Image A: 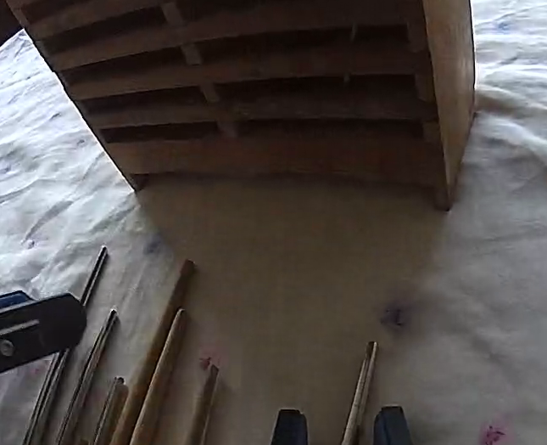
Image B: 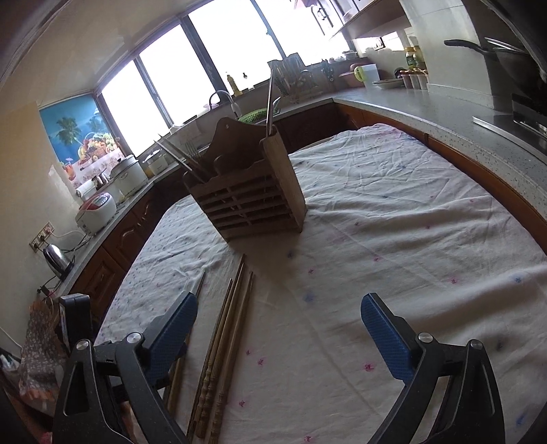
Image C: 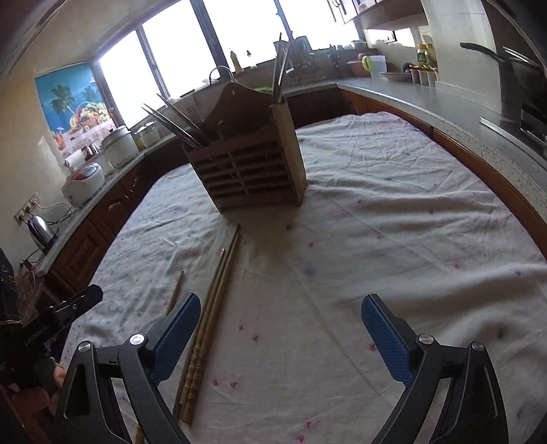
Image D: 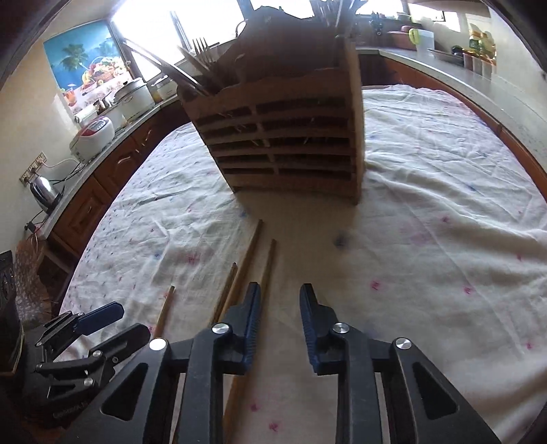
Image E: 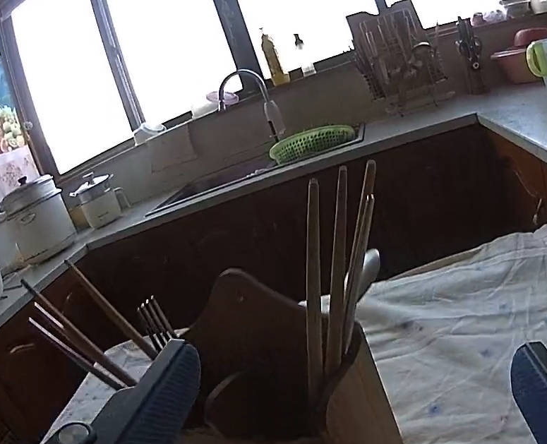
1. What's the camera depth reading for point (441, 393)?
32.5 cm.
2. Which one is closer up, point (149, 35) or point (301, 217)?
Point (301, 217).
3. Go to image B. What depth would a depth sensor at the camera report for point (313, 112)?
110.1 cm.
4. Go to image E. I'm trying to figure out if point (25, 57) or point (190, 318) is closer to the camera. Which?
Point (190, 318).
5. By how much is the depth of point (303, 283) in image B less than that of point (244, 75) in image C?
119.6 cm.
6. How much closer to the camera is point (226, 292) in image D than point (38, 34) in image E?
190.5 cm.
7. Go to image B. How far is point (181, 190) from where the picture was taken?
144.2 cm.
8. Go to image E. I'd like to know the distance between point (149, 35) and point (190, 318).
137.1 cm.
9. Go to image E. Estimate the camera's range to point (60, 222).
158.0 cm.
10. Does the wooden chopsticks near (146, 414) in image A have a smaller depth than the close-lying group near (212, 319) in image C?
Yes.
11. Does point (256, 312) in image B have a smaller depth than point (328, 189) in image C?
Yes.
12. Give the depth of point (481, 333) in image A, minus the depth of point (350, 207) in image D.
-4.7 cm.
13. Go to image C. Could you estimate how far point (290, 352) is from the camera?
14.6 cm.
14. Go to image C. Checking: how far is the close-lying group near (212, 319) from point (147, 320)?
10.3 cm.
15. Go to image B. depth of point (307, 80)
124.0 cm.
